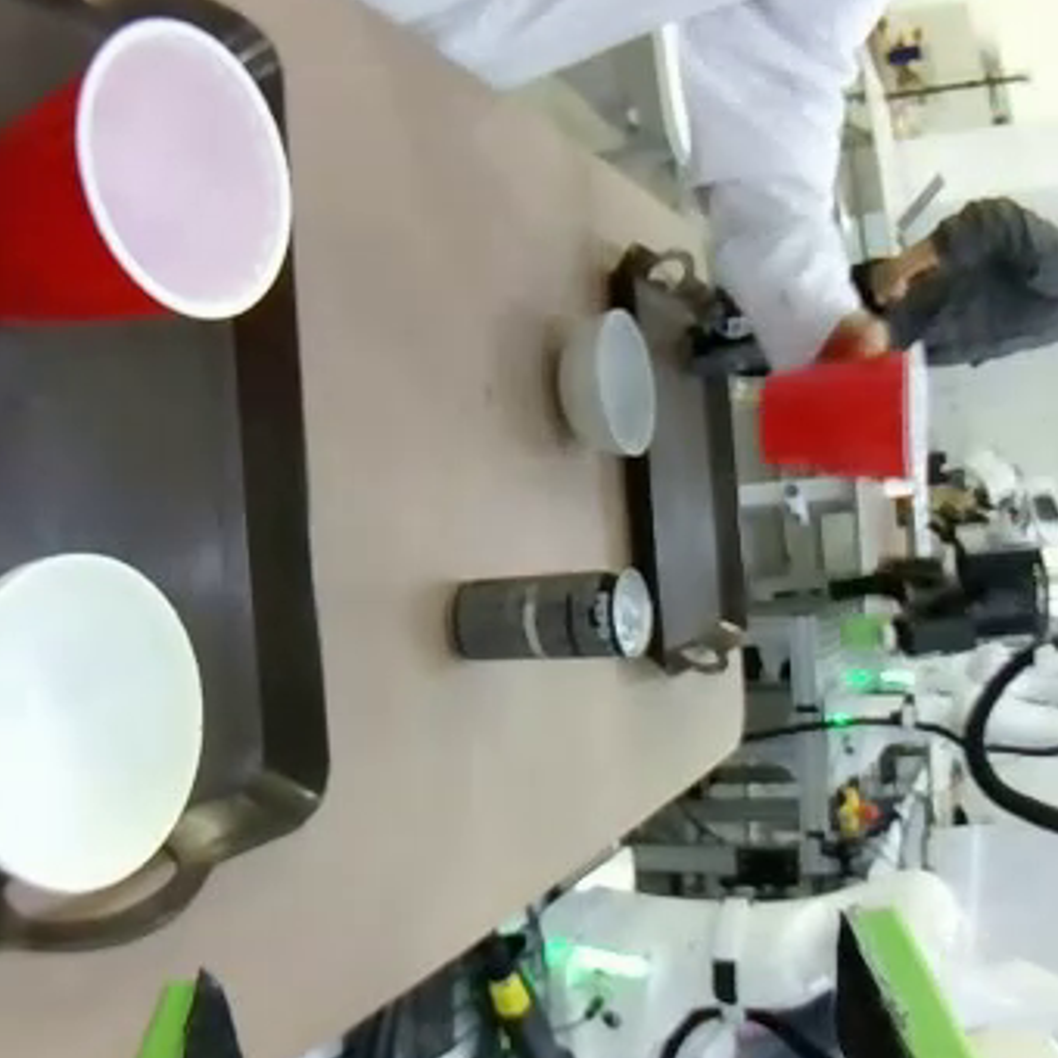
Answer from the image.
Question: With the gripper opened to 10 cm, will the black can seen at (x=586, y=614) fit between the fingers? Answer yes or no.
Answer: yes

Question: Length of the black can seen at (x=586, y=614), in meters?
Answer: 0.124

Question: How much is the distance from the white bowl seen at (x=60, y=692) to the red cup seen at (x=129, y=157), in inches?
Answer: 7.6

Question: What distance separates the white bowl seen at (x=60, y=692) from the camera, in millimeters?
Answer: 373

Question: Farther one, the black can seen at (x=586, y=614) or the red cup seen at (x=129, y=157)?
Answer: black can

